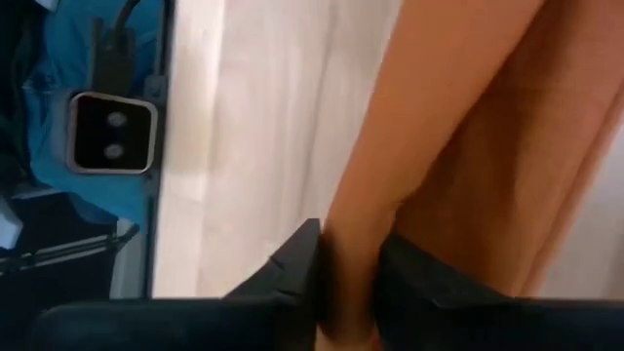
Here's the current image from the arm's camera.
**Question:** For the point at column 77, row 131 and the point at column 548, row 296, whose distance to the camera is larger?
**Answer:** the point at column 77, row 131

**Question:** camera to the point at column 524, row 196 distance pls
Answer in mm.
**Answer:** 94 mm

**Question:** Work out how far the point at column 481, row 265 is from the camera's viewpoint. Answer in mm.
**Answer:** 99 mm

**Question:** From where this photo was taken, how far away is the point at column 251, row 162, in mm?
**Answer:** 164 mm

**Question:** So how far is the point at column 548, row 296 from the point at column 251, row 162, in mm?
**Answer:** 132 mm

